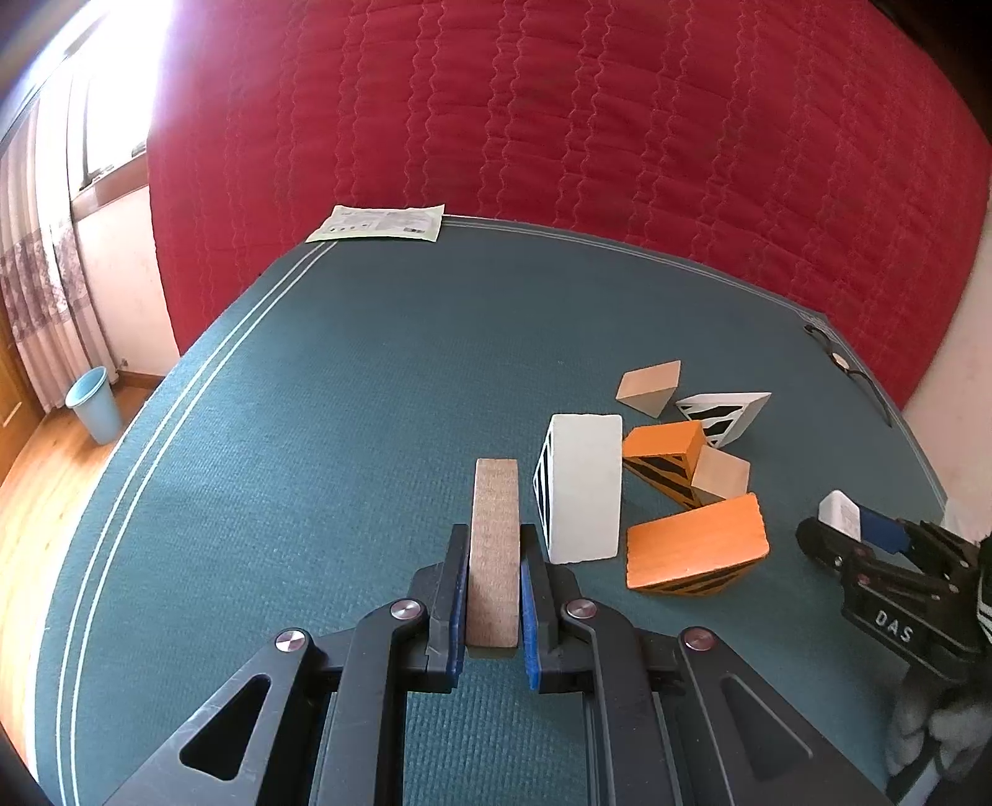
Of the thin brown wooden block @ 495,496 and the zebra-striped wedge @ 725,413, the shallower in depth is the thin brown wooden block.
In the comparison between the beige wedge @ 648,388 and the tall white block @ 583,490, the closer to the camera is the tall white block.
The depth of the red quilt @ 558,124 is 35 cm.
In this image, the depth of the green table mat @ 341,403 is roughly 19 cm.
